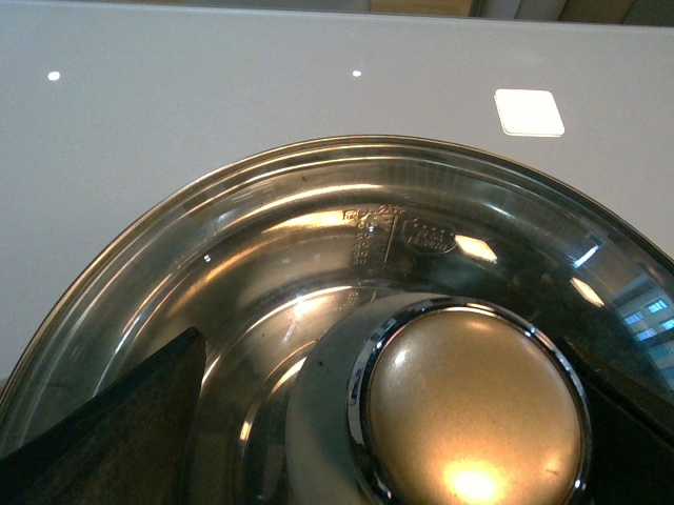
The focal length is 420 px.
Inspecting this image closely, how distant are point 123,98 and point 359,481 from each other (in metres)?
0.445

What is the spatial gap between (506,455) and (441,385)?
1.5 cm

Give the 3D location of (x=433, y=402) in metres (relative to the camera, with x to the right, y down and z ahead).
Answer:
(0.017, 0.025, 0.072)

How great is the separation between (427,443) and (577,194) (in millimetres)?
134

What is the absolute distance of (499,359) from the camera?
0.076 m

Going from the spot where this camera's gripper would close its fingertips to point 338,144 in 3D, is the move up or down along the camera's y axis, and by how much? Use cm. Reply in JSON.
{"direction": "up", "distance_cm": 6.7}

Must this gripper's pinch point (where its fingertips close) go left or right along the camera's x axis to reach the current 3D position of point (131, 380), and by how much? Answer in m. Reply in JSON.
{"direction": "left", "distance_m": 0.048}

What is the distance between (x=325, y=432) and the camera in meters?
0.083

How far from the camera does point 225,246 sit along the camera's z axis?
165 mm

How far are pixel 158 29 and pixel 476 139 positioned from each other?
1.216ft

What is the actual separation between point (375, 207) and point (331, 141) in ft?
0.109

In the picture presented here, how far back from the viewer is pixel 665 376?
0.470 ft

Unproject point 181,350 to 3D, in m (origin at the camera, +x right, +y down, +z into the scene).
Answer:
(-0.032, 0.019, 0.088)

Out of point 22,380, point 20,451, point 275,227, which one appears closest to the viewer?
point 20,451

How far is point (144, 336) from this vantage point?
150mm

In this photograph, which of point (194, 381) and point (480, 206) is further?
point (480, 206)

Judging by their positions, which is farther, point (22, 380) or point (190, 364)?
point (22, 380)

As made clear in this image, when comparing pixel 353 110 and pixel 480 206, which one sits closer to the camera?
pixel 480 206

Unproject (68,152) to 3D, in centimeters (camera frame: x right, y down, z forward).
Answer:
(-23.8, -9.5, 37.1)

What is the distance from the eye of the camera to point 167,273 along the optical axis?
0.507ft

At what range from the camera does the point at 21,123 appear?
1.280 feet

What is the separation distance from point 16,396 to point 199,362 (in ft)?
0.214

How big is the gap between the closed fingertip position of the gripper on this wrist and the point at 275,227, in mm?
85

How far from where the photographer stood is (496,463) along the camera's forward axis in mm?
69

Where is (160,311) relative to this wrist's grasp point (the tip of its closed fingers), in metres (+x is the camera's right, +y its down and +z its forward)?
(-0.073, -0.002, 0.052)

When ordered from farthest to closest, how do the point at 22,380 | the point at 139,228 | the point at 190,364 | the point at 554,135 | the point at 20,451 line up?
the point at 554,135 → the point at 139,228 → the point at 22,380 → the point at 190,364 → the point at 20,451

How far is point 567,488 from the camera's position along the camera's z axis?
0.068 meters
